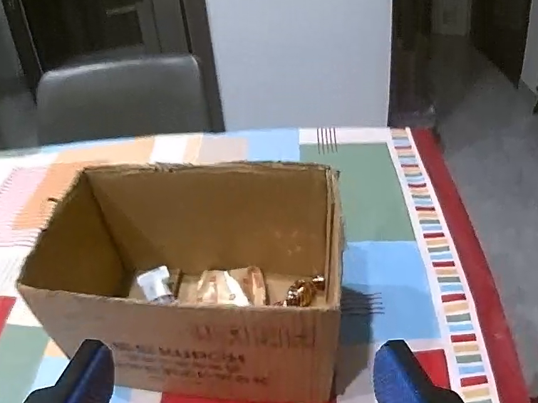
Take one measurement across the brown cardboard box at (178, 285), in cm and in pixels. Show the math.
Physical span ≈ 19.6 cm
Edge pixels: (174, 391), (184, 166)
Apparent span = √((184 - 174)² + (391 - 166)²) = 225 px
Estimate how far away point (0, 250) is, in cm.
55.9
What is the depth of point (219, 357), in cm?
30.7
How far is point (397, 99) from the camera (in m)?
1.75
